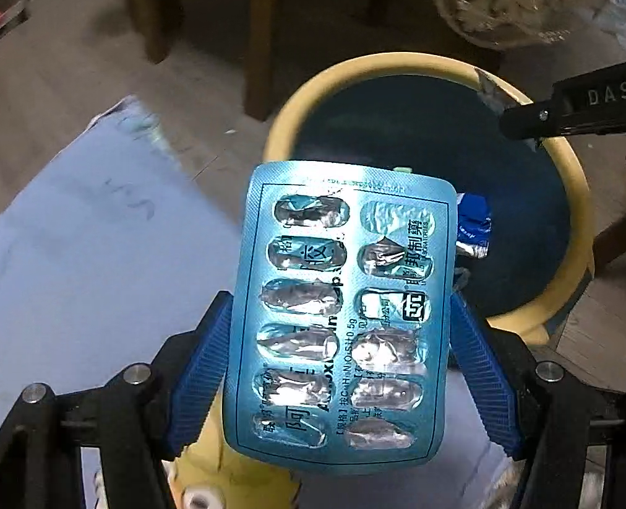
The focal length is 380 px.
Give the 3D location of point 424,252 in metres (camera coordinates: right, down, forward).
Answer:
(0.033, 0.000, 0.109)

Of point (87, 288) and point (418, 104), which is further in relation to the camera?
point (418, 104)

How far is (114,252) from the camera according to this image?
25.0cm

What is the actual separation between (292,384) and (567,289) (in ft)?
0.686

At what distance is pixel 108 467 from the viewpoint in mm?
52

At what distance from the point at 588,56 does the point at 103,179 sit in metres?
1.178

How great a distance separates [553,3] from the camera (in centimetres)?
23.3

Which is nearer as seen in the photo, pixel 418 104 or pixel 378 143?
pixel 418 104

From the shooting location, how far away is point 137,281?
24.3 cm

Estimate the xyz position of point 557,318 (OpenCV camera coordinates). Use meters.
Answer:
(0.159, 0.048, 0.213)

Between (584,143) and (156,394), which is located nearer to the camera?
(156,394)

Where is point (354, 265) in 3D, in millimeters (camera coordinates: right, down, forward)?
(12, 3, 108)

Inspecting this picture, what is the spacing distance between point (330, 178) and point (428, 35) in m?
0.821

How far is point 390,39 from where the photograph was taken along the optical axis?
0.719 meters

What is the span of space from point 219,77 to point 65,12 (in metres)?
0.702

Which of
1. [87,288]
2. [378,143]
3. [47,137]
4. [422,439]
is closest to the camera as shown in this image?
[422,439]

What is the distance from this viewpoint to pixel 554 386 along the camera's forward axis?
0.066 m

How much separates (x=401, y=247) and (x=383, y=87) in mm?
260

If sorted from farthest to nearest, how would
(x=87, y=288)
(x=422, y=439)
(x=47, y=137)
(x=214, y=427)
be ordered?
(x=47, y=137) > (x=87, y=288) > (x=214, y=427) > (x=422, y=439)

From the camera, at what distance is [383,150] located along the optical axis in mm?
397

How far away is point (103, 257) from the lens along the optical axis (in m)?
0.248

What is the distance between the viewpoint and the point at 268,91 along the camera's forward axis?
0.566 metres

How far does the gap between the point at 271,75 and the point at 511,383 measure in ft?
1.865
